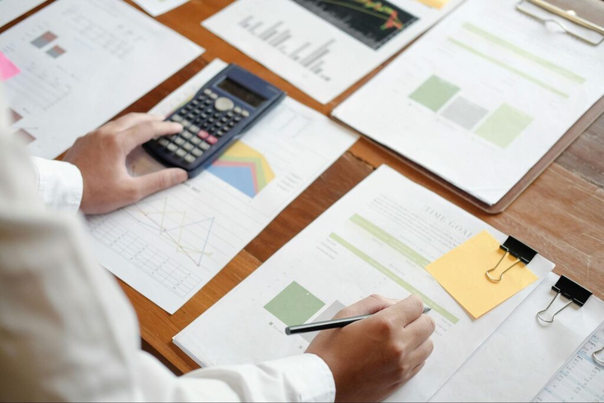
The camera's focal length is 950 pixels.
The black binder clip at (515, 252): how wide? Roughly is fine. Answer in a sentence. -> A gripper closing on the black binder clip at (515, 252) needs an opening of about 1 inch.
Estimate the camera's range to the black binder clip at (515, 252). Roughly is fine. Answer in a sentence. -> The black binder clip at (515, 252) is at a depth of 34 inches.
How wide must the gripper open to fit around the yellow sticky note at (474, 278)? Roughly is fine. Answer in a sentence. -> The yellow sticky note at (474, 278) is approximately 3 inches in width.
From the image, estimate how long the black pen really is. Roughly is fine. Answer in a sentence. -> Tip to tip, the black pen measures about 5 inches.
please estimate depth for the yellow sticky note at (474, 278)
Roughly is fine. Answer in a sentence. -> Along the camera's viewing axis, the yellow sticky note at (474, 278) is 33 inches out.
